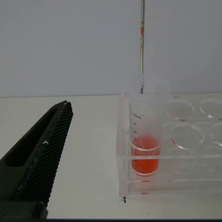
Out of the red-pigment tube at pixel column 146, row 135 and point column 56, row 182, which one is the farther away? point column 56, row 182
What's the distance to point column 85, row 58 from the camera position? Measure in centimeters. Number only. 29.9
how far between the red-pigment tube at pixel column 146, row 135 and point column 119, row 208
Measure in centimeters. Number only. 8.3
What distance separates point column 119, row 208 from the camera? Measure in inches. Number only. 7.8
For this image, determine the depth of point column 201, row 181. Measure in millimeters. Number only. 204
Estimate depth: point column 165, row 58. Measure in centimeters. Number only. 29.0
